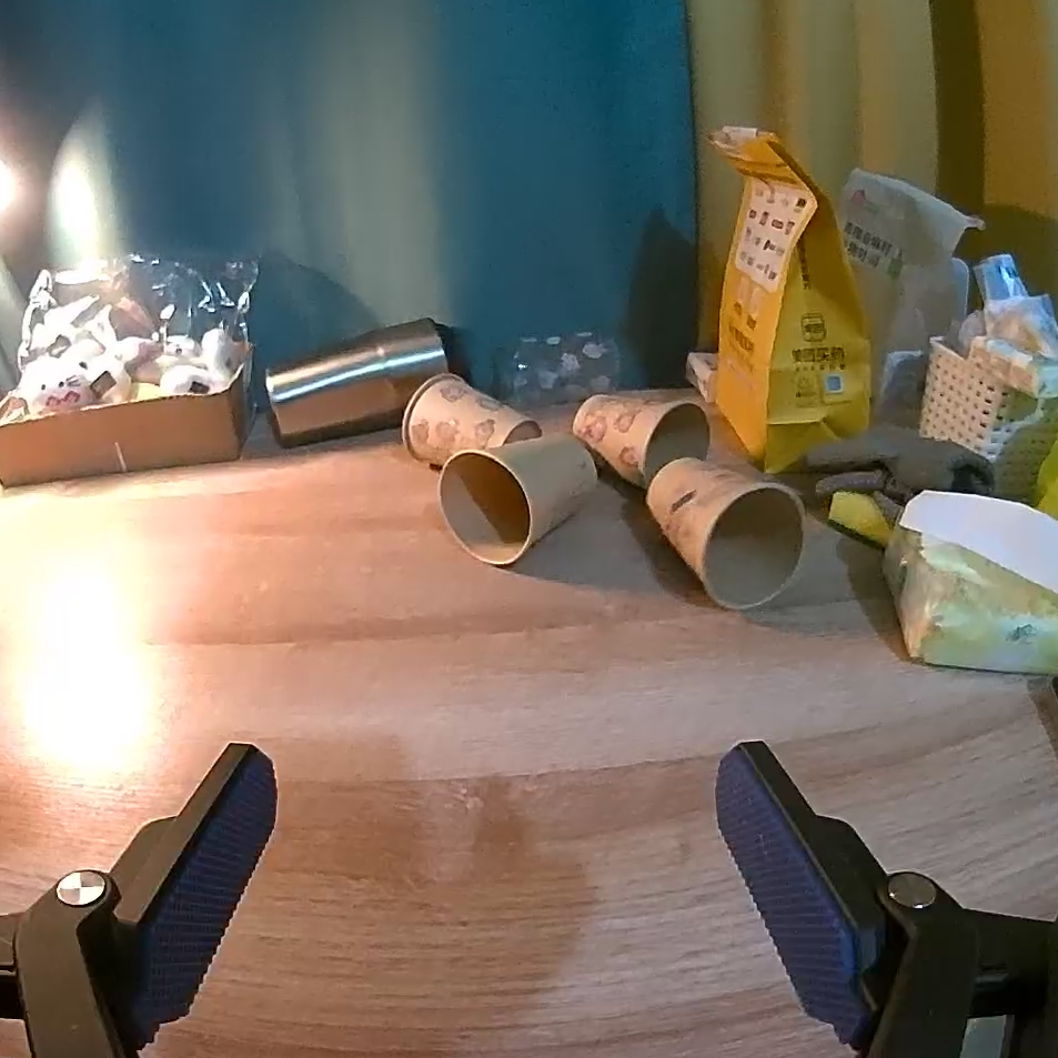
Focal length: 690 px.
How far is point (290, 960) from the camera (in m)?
0.21
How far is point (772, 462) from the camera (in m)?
0.50
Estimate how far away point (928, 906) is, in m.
0.07
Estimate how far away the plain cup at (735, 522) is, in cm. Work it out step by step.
True size ≈ 9.6 cm
Edge pixels: (689, 458), (784, 588)
Apparent size = √((784 - 689)² + (588 - 458)²) = 161 px
Depth = focal length × true size / apparent size = 690 × 9.6 / 161 = 41.1 cm
